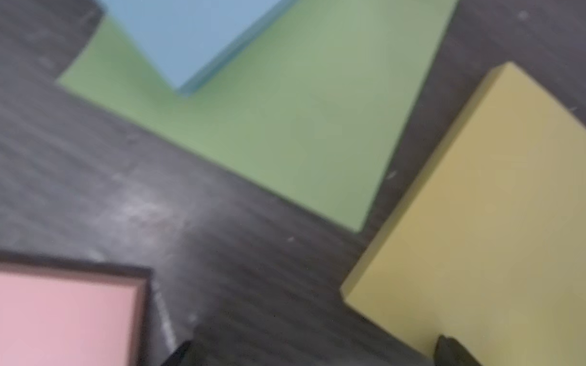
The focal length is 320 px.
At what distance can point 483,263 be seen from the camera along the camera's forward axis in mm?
90

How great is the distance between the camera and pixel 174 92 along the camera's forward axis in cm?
7.7

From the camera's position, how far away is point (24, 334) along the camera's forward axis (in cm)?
9.2

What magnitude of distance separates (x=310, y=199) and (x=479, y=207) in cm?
4.9

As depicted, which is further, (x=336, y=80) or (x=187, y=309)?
(x=187, y=309)

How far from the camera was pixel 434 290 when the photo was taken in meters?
0.091

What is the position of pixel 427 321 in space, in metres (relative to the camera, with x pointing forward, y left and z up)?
(0.092, -0.040, -0.037)

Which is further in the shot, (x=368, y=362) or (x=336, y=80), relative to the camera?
(x=368, y=362)

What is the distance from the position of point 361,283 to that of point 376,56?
0.057 meters

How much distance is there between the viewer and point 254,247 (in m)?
0.096

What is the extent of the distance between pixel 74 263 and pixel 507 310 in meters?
0.125

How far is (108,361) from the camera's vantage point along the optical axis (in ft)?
0.305

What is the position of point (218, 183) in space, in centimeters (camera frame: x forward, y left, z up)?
(9.3, 2.0, 0.0)

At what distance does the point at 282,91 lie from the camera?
0.079 metres

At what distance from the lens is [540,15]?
0.282 ft

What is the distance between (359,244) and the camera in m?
0.097

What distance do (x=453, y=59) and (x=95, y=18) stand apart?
96 millimetres

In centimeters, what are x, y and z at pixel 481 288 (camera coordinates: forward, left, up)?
(9.1, -5.6, -2.9)

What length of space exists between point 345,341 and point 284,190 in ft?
0.175

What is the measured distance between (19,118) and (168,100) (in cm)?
4.2
